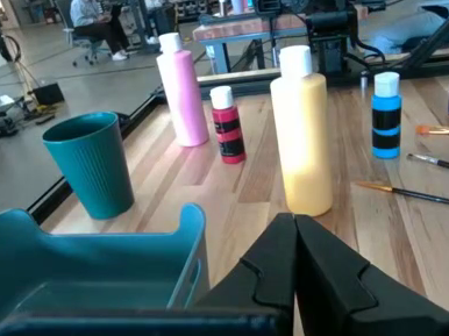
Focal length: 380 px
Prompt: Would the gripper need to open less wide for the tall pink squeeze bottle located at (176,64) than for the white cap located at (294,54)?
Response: no

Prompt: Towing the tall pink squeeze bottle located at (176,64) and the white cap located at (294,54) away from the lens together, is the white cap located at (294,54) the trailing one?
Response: yes

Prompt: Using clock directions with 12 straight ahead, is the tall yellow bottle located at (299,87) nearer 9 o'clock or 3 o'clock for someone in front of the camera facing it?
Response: 9 o'clock

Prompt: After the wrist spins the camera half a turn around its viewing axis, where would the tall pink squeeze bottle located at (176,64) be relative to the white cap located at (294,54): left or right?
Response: right

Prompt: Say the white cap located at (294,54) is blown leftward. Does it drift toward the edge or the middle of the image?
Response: the middle

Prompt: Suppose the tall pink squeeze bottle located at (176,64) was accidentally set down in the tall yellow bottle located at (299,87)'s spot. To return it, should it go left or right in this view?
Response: left

